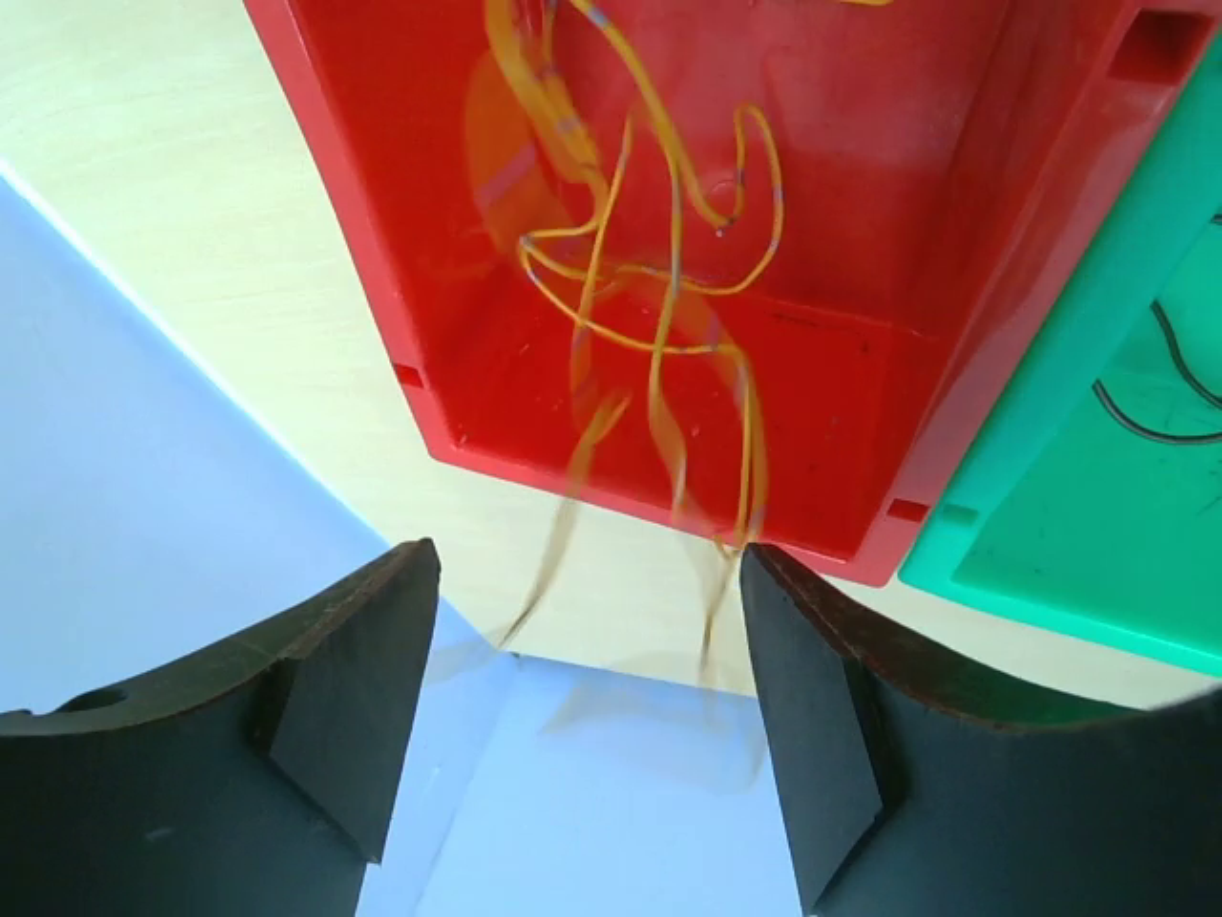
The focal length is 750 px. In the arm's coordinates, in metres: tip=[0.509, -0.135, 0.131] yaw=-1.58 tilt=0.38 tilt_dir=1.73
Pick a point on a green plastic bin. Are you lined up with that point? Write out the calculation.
Green plastic bin: at (1075, 526)
Going straight down, the gripper lands at: (726, 253)
Offset right in the image ≈ 0.095 m
Offset up in the image ≈ -0.009 m
Image right, in the arm's axes = (cos(yaw), sin(yaw)) = (cos(-1.58), sin(-1.58)) = (-0.009, -1.000)
Image up, in the arm's axes = (-sin(yaw), cos(yaw)) = (1.000, -0.009)
Move = offset right * image right + offset up * image up = 0.095 * (-0.009, -1.000) + (-0.009) * (1.000, -0.009) = (-0.010, -0.095) m
Target = tip + move = (0.509, -0.135) + (-0.010, -0.095) = (0.499, -0.230) m
Distance to move = sqrt((-0.010)^2 + (-0.095)^2) = 0.096 m
Lined up (within 0.02 m)? 0.096 >= 0.02, so no
